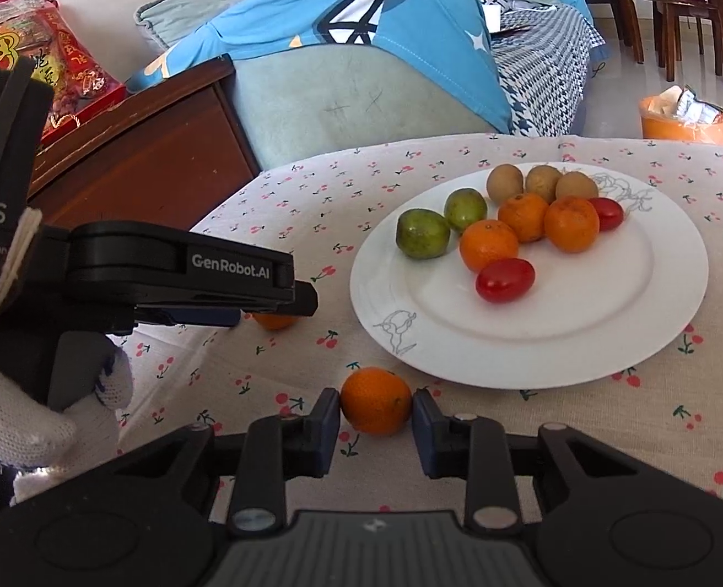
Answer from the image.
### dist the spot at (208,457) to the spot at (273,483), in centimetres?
2.2 cm

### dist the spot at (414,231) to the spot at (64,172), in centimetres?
33.4 cm

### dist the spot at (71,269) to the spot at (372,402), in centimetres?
10.5 cm

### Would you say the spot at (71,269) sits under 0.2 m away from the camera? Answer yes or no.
Yes

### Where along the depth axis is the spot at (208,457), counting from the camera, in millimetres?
78 mm

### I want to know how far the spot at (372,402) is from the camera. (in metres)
0.133 m

